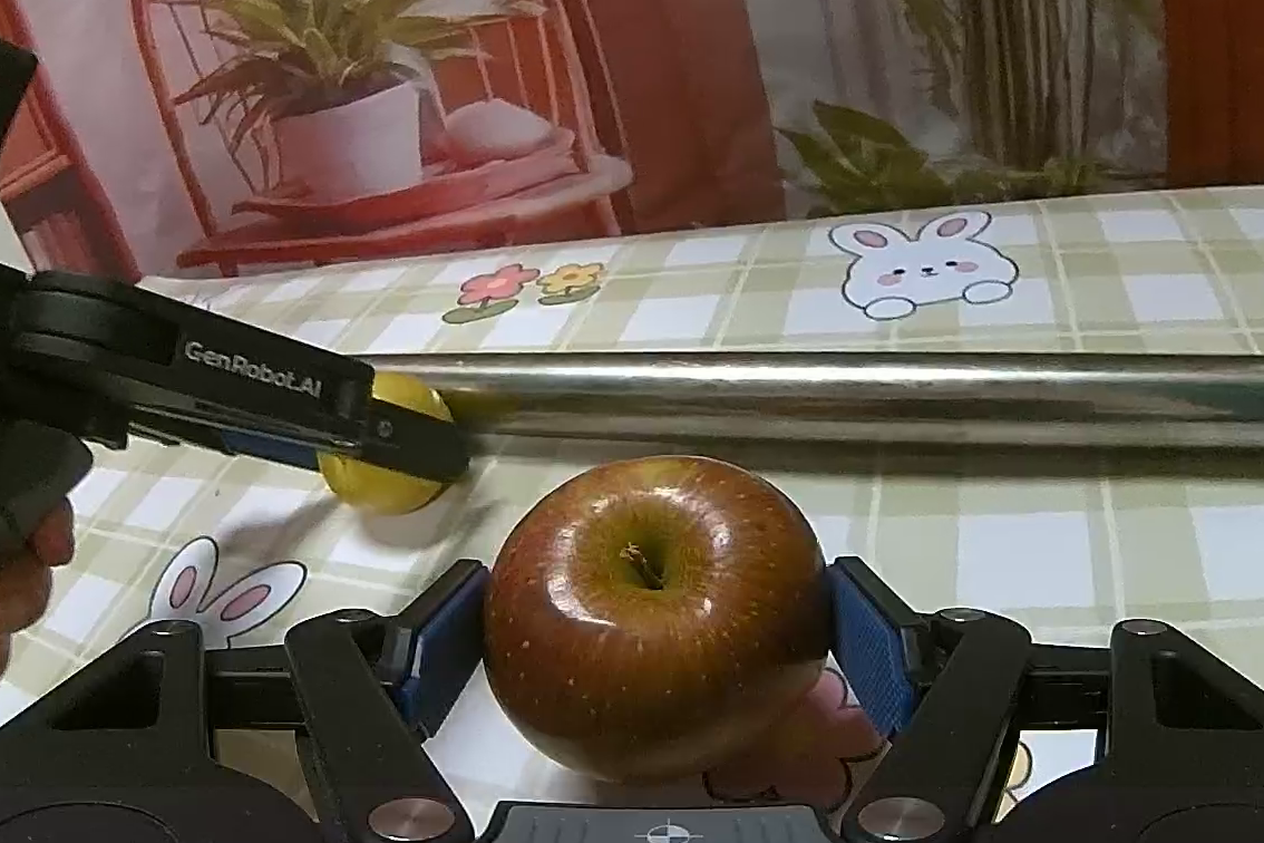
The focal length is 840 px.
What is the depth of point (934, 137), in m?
0.542
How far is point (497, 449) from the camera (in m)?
0.288
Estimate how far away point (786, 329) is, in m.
0.311
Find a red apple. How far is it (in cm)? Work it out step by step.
Position in the image: (655, 600)
Edge pixels: (486, 643), (827, 594)
Apparent size = √((827 − 486)² + (643 − 594)²) = 345 px
Actual size ≈ 5.5 cm
Depth = focal length × actual size / apparent size = 840 × 5.5 / 345 = 13.4 cm
